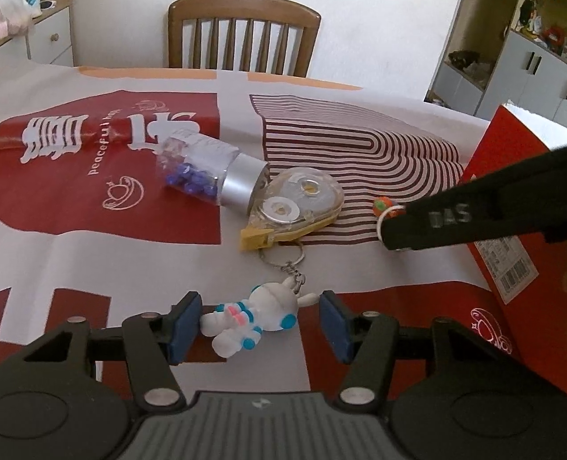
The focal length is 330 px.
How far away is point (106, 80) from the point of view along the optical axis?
0.33 m

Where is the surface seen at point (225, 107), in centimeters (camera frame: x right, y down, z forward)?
(-5.7, -12.1, 31.2)

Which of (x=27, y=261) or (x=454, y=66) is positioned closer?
(x=27, y=261)

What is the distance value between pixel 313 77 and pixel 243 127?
2.948 ft

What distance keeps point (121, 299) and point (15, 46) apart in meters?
0.69

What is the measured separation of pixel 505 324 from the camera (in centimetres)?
19.7

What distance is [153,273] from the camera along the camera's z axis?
0.17m

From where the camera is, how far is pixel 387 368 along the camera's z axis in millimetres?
70

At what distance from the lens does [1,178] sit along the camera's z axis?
19.6 centimetres

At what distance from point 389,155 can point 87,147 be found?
10.69 inches

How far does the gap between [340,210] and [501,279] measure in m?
0.14

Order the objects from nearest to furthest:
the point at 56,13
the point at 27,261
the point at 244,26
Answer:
the point at 27,261
the point at 56,13
the point at 244,26

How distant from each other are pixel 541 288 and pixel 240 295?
0.20 metres

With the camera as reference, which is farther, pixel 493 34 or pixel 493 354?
pixel 493 34

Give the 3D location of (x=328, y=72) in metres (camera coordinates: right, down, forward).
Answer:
(0.160, -0.536, 1.044)

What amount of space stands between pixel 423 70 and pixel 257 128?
111.2 cm

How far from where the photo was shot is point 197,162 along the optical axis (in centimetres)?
20.1

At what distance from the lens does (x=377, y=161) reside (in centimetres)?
28.9

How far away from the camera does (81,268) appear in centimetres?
16.1

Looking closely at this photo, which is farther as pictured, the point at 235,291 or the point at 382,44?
the point at 382,44

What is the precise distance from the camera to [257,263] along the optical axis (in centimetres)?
19.7

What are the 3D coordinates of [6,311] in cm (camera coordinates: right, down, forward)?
(-14.8, 4.6, 13.0)

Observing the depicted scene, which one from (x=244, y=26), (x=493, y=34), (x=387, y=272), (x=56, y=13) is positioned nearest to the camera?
(x=387, y=272)
